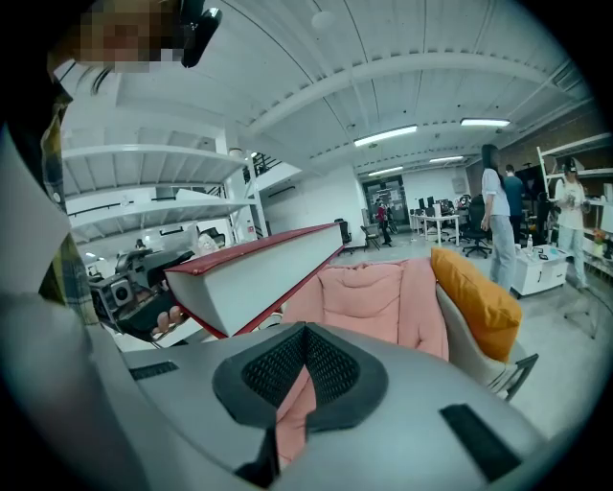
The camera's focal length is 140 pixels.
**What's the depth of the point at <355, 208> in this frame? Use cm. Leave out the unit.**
446

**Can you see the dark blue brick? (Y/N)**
N

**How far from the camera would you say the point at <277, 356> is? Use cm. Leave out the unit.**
8

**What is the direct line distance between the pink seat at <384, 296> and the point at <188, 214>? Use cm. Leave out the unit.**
150

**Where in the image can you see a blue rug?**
Not in view

